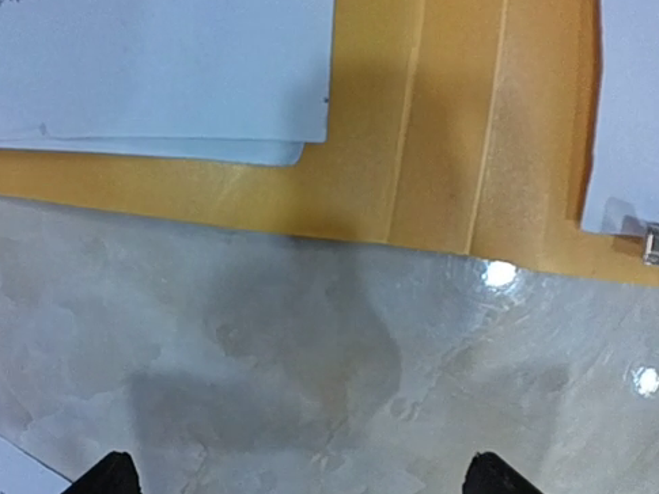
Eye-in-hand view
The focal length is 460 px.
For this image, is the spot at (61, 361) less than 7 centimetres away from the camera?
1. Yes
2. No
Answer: 2
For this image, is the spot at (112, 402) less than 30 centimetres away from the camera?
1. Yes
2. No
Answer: 1
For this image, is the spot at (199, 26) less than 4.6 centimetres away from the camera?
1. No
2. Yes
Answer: 1
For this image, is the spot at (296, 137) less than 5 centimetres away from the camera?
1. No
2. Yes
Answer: 1
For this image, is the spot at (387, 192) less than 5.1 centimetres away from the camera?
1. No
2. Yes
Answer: 1
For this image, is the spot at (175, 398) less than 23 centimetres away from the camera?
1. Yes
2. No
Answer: 1
